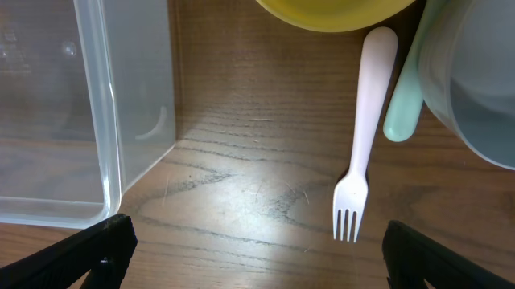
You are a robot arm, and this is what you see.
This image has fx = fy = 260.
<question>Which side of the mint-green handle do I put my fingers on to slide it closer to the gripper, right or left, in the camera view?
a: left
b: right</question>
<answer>b</answer>
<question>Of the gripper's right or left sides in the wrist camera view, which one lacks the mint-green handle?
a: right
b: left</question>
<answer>b</answer>
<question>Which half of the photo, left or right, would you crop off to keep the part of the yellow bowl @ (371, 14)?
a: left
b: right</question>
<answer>a</answer>
